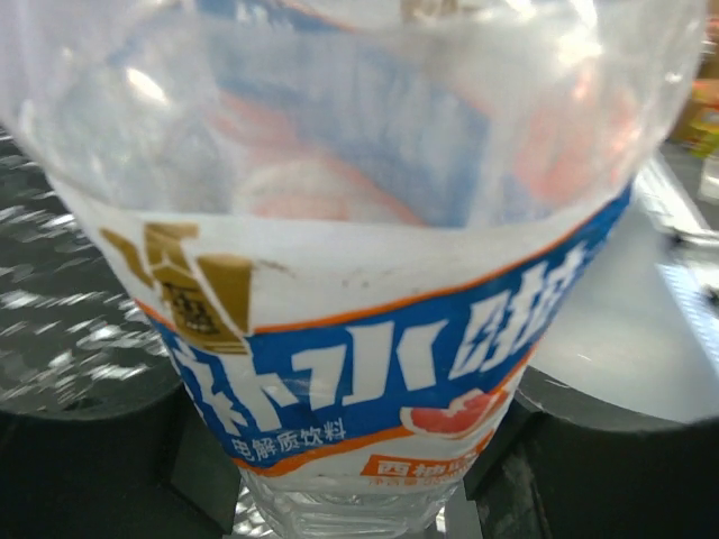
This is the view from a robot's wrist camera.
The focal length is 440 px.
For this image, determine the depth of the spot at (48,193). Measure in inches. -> 23.5
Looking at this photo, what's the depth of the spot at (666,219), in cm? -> 75.2
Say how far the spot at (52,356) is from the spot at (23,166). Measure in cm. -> 32.8
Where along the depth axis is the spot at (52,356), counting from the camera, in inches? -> 18.2
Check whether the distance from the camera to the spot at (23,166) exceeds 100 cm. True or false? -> False
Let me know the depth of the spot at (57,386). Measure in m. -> 0.444
